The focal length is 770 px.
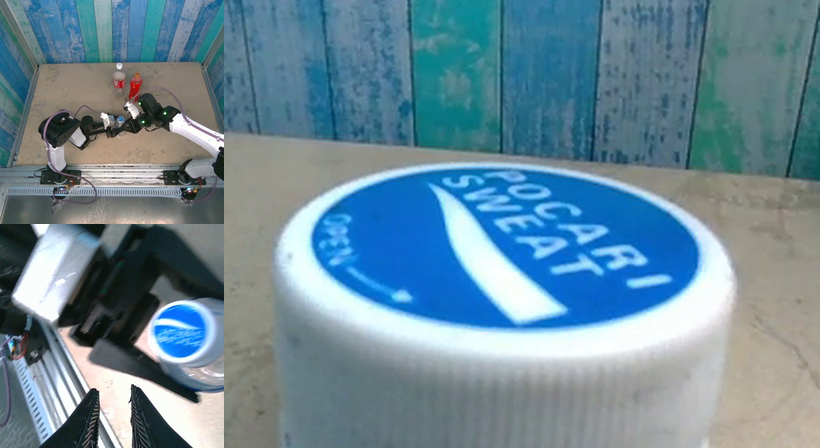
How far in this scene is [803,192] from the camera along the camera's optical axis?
575 millimetres

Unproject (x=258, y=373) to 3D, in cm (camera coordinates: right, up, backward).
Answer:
(-11.4, -6.5, -32.2)

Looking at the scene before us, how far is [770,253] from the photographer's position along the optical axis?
46.7cm

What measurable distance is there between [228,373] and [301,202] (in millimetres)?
218

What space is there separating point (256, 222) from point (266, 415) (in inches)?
8.67

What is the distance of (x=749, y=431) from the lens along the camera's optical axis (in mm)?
300

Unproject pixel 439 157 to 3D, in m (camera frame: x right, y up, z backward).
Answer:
(-0.067, 0.053, -0.634)

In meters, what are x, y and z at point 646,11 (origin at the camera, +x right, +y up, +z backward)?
(0.097, 0.165, -0.639)

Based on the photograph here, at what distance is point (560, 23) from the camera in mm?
656

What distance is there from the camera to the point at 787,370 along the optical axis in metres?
0.34

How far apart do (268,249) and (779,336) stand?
0.28m

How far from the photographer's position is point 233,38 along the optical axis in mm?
723

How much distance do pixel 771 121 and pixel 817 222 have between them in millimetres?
154

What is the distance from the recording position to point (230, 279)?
409mm

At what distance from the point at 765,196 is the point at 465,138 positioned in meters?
0.27

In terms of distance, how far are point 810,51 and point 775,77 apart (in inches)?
1.20

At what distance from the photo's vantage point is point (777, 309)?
15.76 inches

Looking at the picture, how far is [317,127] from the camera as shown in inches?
28.99
